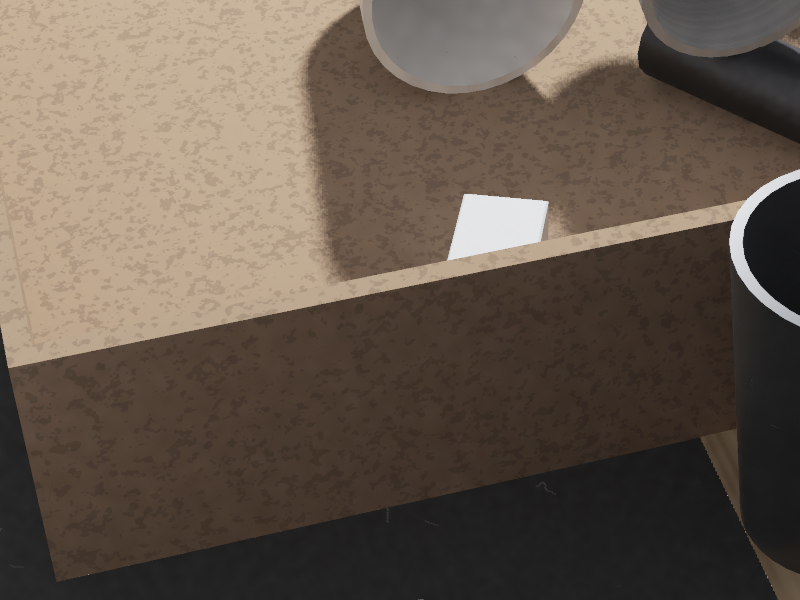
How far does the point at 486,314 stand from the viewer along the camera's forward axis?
480 millimetres

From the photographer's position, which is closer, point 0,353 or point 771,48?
point 0,353

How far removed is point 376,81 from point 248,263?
0.10m

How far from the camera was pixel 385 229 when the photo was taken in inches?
23.45

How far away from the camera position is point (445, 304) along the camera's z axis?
474mm

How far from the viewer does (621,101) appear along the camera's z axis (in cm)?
64.0

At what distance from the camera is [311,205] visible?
605 mm

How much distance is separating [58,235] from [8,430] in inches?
3.14

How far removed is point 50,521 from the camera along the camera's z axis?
1.593ft

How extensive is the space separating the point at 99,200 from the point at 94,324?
5.7 cm

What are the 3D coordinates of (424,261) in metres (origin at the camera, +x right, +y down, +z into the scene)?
(0.007, -0.011, 0.584)

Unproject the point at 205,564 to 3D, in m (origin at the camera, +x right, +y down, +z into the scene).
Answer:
(-0.050, 0.067, 0.503)

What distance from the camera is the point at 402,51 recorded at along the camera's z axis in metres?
0.64

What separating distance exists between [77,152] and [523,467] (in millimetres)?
196

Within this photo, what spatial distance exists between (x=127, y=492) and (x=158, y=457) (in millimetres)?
13

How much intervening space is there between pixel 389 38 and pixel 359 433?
18.8cm

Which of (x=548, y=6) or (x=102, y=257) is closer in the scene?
(x=102, y=257)

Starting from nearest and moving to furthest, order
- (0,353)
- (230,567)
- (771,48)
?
(230,567), (0,353), (771,48)

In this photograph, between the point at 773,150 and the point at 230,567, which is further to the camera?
the point at 773,150

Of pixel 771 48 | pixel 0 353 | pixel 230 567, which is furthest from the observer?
pixel 771 48

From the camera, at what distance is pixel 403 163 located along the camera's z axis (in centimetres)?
61.9

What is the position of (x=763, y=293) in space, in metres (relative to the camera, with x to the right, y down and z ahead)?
(0.081, -0.001, 0.440)

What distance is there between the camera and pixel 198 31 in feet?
2.22
